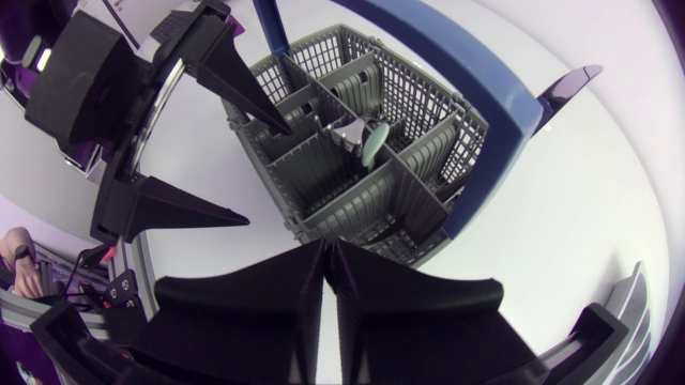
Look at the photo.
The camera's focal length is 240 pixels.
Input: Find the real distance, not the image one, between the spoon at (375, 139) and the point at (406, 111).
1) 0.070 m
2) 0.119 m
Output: 2
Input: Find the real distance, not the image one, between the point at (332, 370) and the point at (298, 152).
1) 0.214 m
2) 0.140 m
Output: 1
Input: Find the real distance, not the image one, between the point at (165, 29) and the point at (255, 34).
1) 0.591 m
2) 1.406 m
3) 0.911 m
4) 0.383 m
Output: 1
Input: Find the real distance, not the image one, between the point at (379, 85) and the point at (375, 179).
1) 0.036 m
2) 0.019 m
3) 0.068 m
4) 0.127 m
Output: 4
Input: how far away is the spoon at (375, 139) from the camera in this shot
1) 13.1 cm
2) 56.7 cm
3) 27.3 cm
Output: 1
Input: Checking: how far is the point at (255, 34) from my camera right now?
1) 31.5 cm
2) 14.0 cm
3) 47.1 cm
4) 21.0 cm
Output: 3
